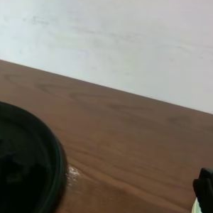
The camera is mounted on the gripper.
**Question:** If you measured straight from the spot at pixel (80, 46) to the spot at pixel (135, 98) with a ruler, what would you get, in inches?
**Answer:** approximately 7.9in

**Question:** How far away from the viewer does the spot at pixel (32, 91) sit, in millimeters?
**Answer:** approximately 555mm

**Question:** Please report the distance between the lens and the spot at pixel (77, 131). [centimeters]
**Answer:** approximately 44.1cm

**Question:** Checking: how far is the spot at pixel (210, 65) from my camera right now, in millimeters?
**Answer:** approximately 558mm

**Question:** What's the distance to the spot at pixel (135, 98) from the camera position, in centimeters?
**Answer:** approximately 61.7cm

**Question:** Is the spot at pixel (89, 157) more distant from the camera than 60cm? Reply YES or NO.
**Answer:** NO

